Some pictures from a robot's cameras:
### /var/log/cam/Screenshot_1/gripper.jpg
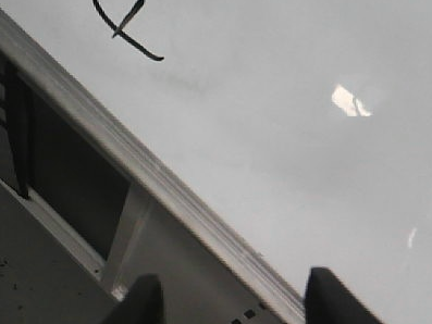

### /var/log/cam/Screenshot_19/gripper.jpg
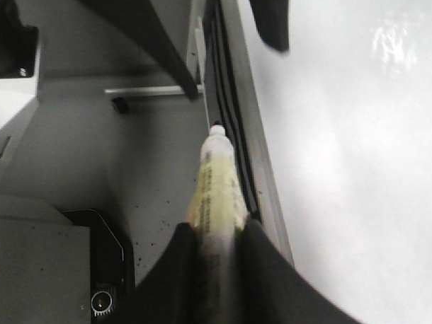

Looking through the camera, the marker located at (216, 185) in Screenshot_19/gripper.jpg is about 13.0 cm away.
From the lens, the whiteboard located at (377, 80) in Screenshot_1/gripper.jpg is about 27.3 cm away.
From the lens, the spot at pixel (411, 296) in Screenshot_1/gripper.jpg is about 28.4 cm away.
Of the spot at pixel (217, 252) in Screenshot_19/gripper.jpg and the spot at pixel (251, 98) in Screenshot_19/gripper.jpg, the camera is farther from the spot at pixel (251, 98) in Screenshot_19/gripper.jpg.
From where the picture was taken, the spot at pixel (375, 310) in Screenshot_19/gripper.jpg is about 23.5 cm away.
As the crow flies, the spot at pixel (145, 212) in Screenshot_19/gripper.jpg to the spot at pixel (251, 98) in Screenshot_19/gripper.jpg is 86.3 cm.
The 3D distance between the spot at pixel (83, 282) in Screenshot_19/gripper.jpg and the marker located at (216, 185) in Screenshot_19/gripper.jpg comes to 79.9 cm.
